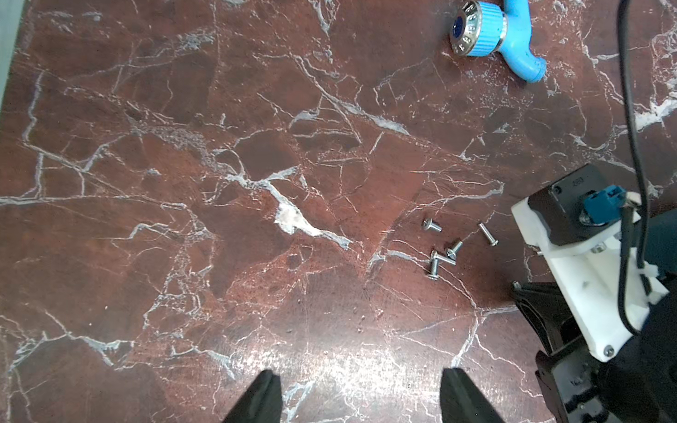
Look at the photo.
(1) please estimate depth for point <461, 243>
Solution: 26.7cm
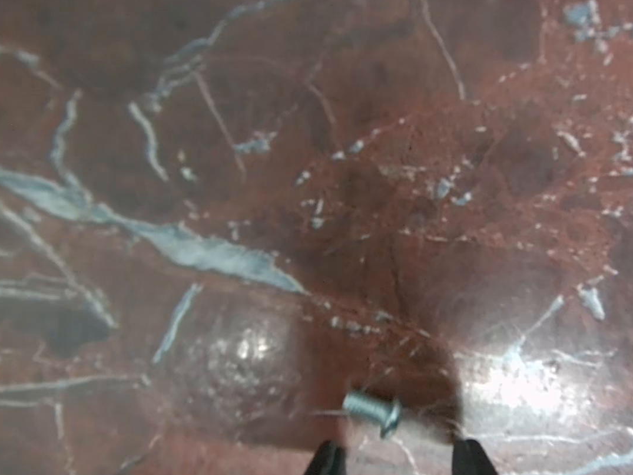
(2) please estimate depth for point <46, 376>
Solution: 10.7cm
